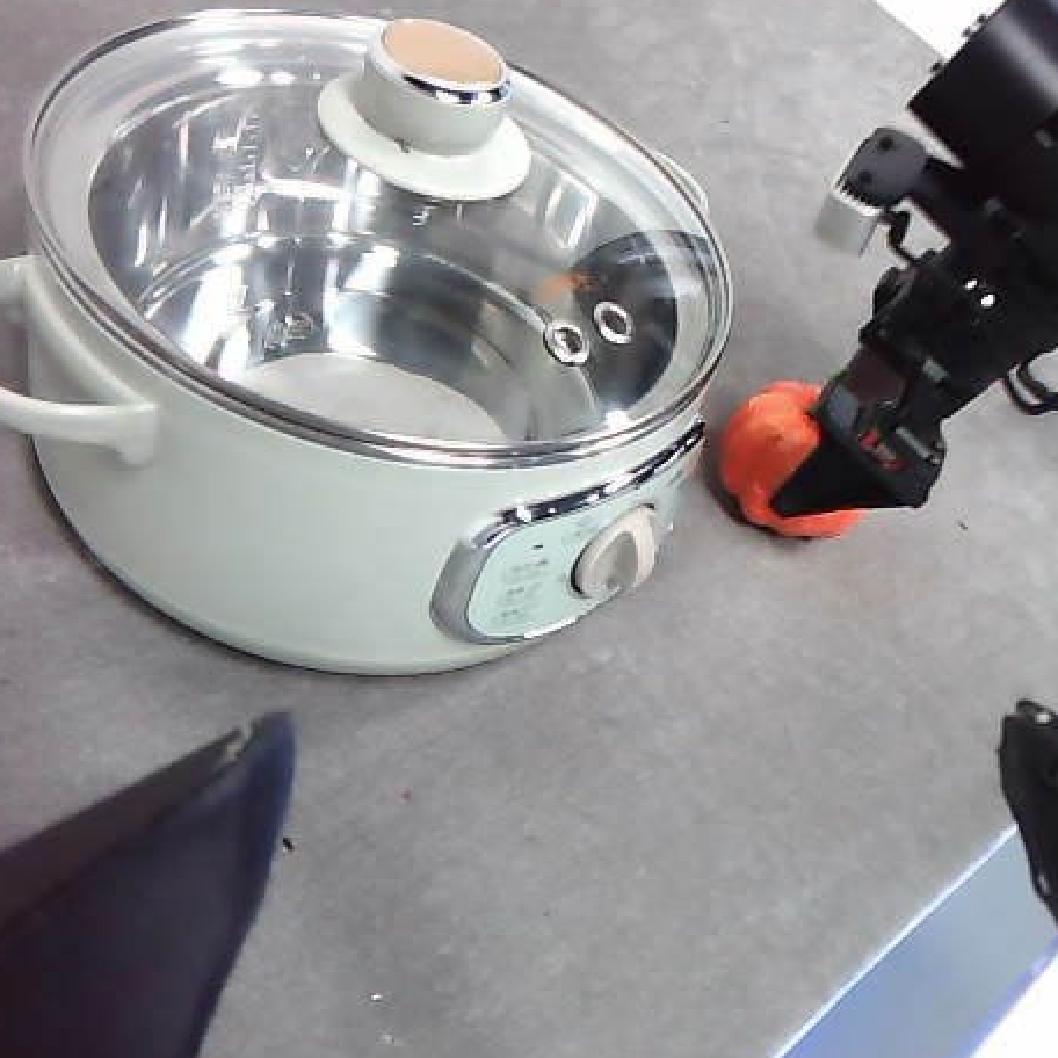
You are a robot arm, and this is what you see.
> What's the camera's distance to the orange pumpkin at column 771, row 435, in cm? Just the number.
50
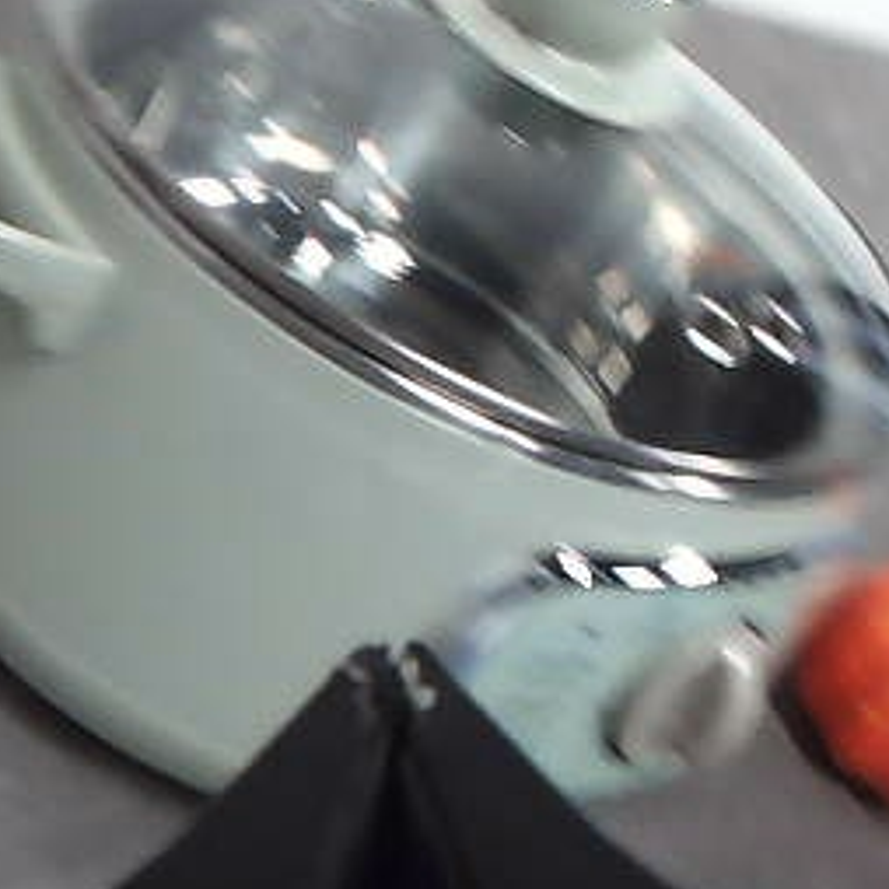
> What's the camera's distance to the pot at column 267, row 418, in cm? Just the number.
30
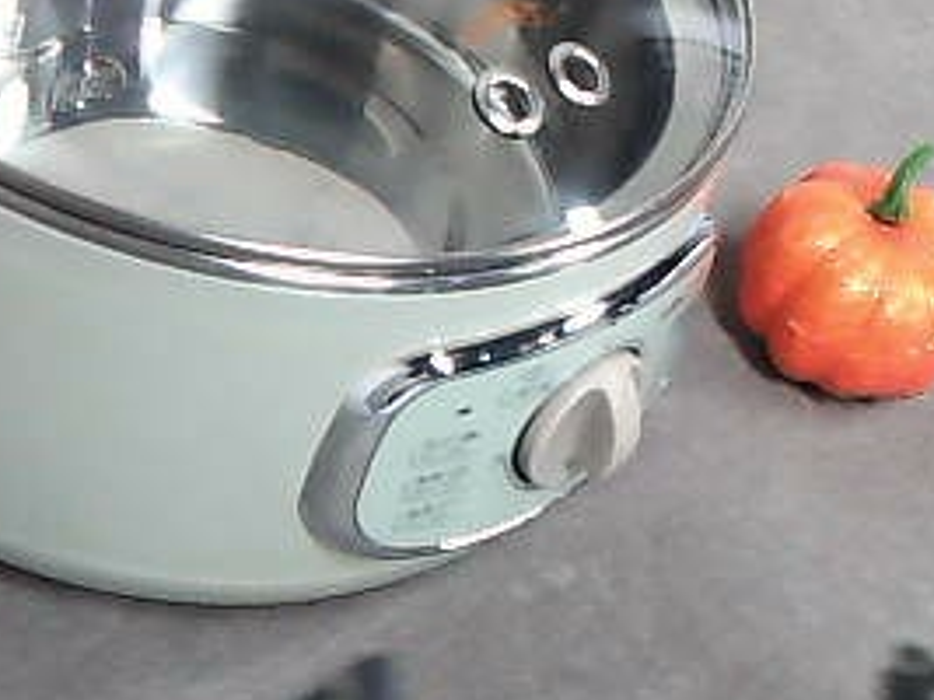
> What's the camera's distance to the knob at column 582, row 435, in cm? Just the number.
37
